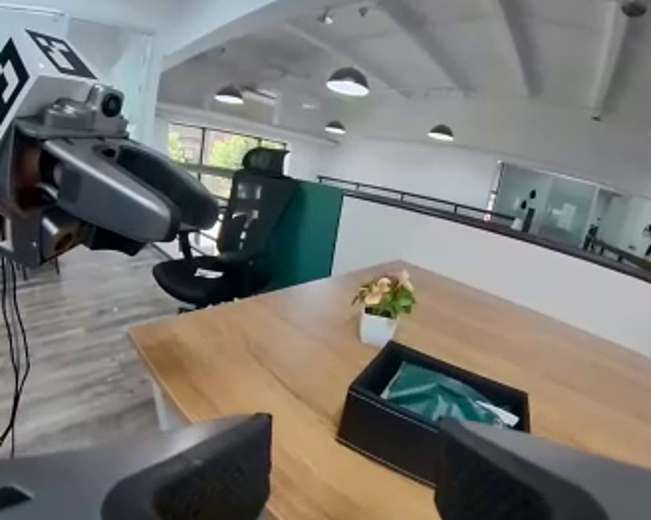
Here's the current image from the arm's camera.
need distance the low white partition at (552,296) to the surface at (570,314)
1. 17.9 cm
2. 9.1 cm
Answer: 2
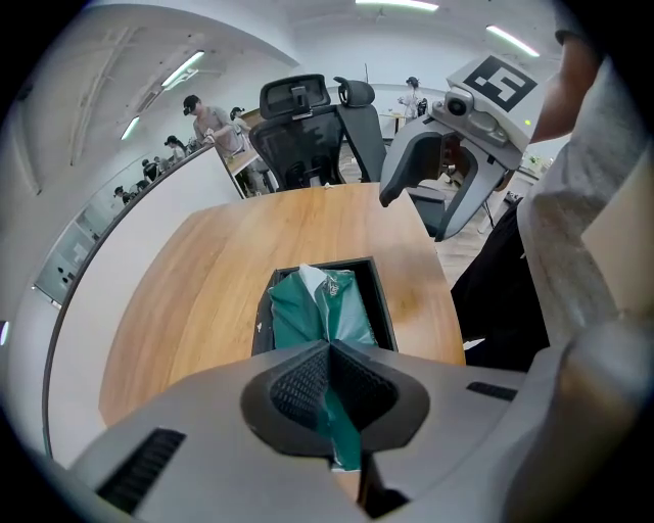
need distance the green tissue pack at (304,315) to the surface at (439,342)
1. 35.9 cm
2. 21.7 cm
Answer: 2
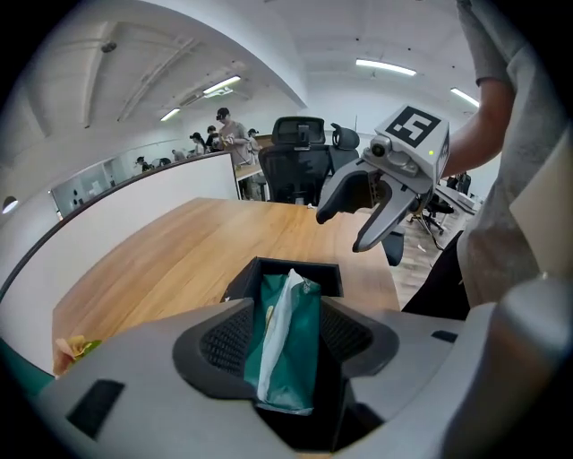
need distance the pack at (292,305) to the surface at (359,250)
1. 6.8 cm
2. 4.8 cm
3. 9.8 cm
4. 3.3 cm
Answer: 3
